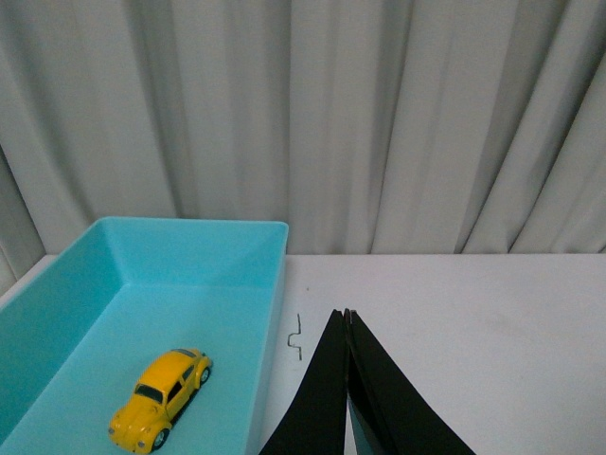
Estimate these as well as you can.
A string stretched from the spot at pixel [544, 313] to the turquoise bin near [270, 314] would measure 37.1 cm.
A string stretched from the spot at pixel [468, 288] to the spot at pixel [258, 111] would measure 36.4 cm.
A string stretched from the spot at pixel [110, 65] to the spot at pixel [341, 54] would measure 25.3 cm.
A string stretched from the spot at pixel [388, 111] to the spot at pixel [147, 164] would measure 31.0 cm.
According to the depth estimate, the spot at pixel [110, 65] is 41.0 cm from the camera.
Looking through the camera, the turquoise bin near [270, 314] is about 32.9 cm away.
